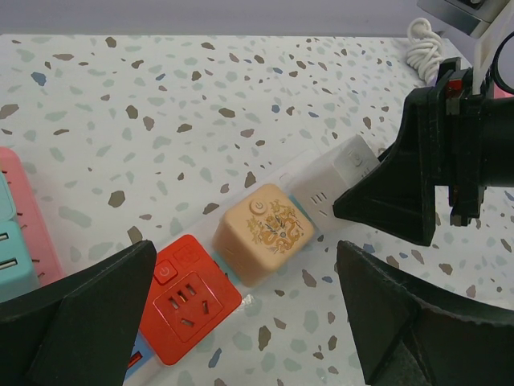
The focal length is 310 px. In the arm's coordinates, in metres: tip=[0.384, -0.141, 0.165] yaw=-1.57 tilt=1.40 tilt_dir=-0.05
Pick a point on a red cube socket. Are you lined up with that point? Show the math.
Red cube socket: at (191, 295)
Where the gripper would land if lowered vertically: (222, 284)
Offset right in the picture ≈ -0.018 m
Offset up in the picture ≈ -0.008 m
Picture right, in the arm's axes = (cos(yaw), sin(yaw)) = (cos(-1.57), sin(-1.57)) = (0.001, -1.000)
Picture up, in the arm's axes = (-sin(yaw), cos(yaw)) = (1.000, 0.001)
Move = offset right * picture right + offset up * picture up = -0.018 * (0.001, -1.000) + (-0.008) * (1.000, 0.001) = (-0.008, 0.018) m
Goal = tip + move = (0.384, -0.141) + (-0.008, 0.018) = (0.376, -0.123) m
Distance to move = sqrt((-0.008)^2 + 0.018^2) = 0.01970 m
Lined up (within 0.02 m)? 0.01970 < 0.02, so yes
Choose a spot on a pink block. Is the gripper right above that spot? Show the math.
Pink block: at (30, 221)
Where the gripper would land if lowered vertically: (222, 284)
Offset right in the picture ≈ -0.144 m
Offset up in the picture ≈ 0.054 m
Picture right, in the arm's axes = (cos(yaw), sin(yaw)) = (cos(-1.57), sin(-1.57)) = (0.001, -1.000)
Picture up, in the arm's axes = (-sin(yaw), cos(yaw)) = (1.000, 0.001)
Move = offset right * picture right + offset up * picture up = -0.144 * (0.001, -1.000) + 0.054 * (1.000, 0.001) = (0.054, 0.144) m
Goal = tip + move = (0.384, -0.141) + (0.054, 0.144) = (0.438, 0.003) m
Distance to move = sqrt(0.054^2 + 0.144^2) = 0.154 m
Lined up (within 0.02 m)? 0.154 >= 0.02, so no
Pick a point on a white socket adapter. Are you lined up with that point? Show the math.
White socket adapter: at (336, 172)
Where the gripper would land if lowered vertically: (222, 284)
Offset right in the picture ≈ 0.083 m
Offset up in the picture ≈ 0.091 m
Picture right, in the arm's axes = (cos(yaw), sin(yaw)) = (cos(-1.57), sin(-1.57)) = (0.001, -1.000)
Picture up, in the arm's axes = (-sin(yaw), cos(yaw)) = (1.000, 0.001)
Move = offset right * picture right + offset up * picture up = 0.083 * (0.001, -1.000) + 0.091 * (1.000, 0.001) = (0.091, -0.083) m
Goal = tip + move = (0.384, -0.141) + (0.091, -0.083) = (0.475, -0.224) m
Distance to move = sqrt(0.091^2 + (-0.083)^2) = 0.123 m
Lined up (within 0.02 m)? 0.123 >= 0.02, so no
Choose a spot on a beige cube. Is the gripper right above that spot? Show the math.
Beige cube: at (263, 229)
Where the gripper would land if lowered vertically: (222, 284)
Offset right in the picture ≈ 0.028 m
Offset up in the picture ≈ 0.043 m
Picture right, in the arm's axes = (cos(yaw), sin(yaw)) = (cos(-1.57), sin(-1.57)) = (0.001, -1.000)
Picture up, in the arm's axes = (-sin(yaw), cos(yaw)) = (1.000, 0.001)
Move = offset right * picture right + offset up * picture up = 0.028 * (0.001, -1.000) + 0.043 * (1.000, 0.001) = (0.043, -0.028) m
Goal = tip + move = (0.384, -0.141) + (0.043, -0.028) = (0.427, -0.169) m
Distance to move = sqrt(0.043^2 + (-0.028)^2) = 0.051 m
Lined up (within 0.02 m)? 0.051 >= 0.02, so no
